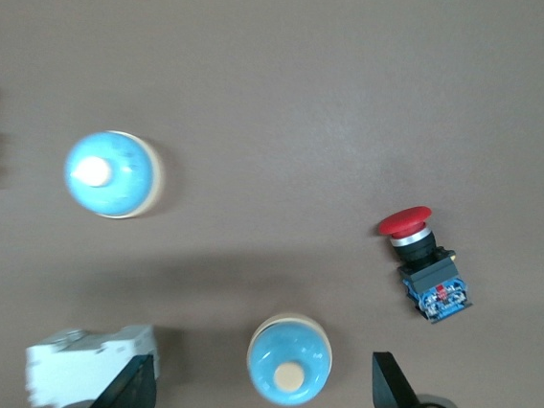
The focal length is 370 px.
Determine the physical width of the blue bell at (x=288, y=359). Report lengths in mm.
61 millimeters
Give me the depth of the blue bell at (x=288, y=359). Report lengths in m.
0.254 meters
